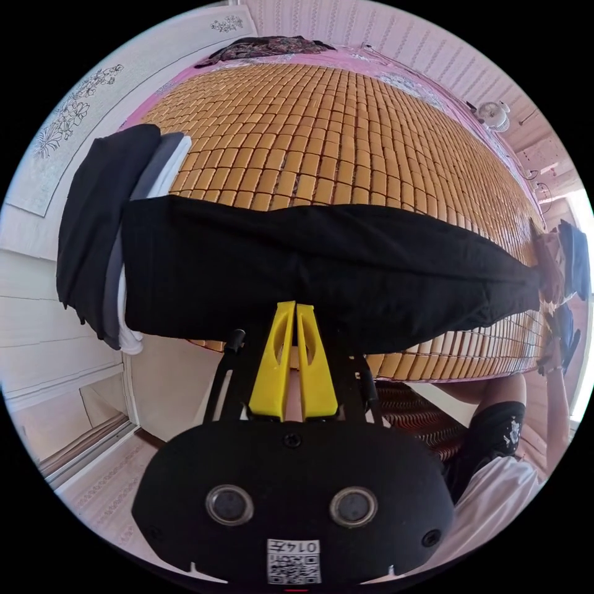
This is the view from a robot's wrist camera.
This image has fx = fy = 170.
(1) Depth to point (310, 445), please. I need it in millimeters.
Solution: About 44 mm.
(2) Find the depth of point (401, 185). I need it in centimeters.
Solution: About 22.1 cm from the camera.
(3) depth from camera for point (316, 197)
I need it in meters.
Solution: Around 0.213 m.
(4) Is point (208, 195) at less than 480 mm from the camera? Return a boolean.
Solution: True
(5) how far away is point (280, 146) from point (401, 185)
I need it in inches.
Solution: Best guess: 8.1 in.
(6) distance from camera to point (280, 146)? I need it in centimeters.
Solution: The depth is 21.0 cm.
